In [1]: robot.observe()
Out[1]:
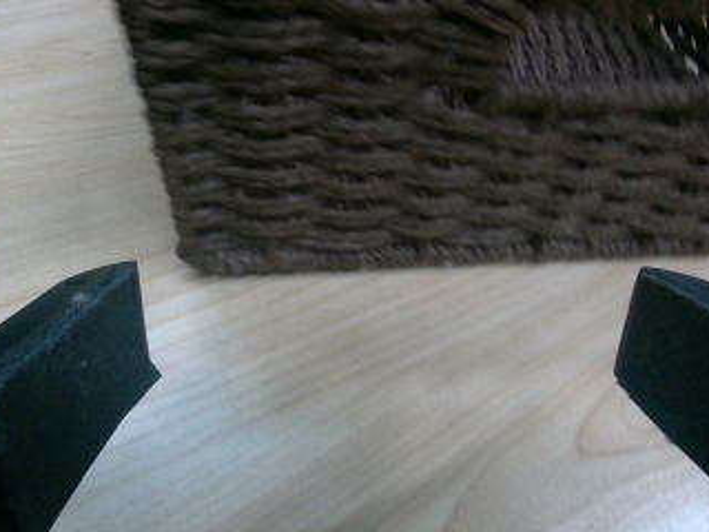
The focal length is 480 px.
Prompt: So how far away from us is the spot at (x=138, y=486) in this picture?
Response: ~132 mm

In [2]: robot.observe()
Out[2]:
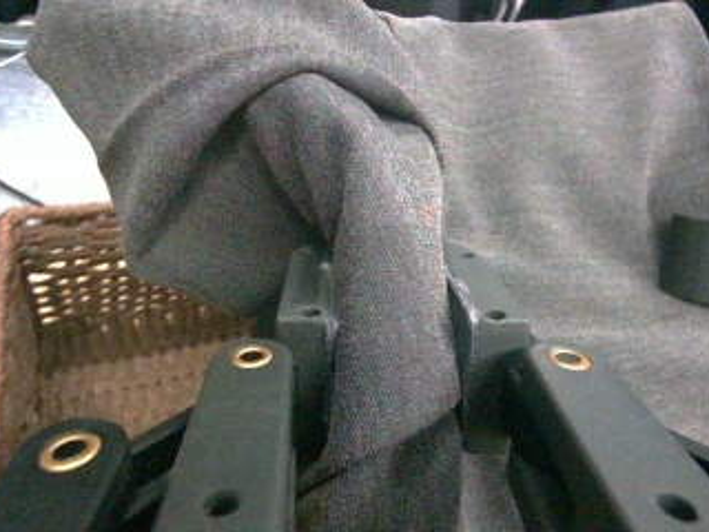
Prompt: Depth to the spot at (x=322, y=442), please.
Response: ~77 mm

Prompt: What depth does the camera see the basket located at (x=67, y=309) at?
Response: ~339 mm

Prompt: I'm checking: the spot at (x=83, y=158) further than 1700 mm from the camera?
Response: No

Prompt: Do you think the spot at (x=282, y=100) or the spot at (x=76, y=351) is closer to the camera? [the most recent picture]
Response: The spot at (x=282, y=100)

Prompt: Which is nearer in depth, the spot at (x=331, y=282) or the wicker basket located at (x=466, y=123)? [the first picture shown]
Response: The wicker basket located at (x=466, y=123)

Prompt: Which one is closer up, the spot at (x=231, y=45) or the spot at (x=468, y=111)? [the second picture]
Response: The spot at (x=231, y=45)

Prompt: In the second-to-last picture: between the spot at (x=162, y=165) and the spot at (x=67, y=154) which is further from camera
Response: The spot at (x=67, y=154)

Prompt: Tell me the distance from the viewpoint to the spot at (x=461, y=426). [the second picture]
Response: ~78 mm

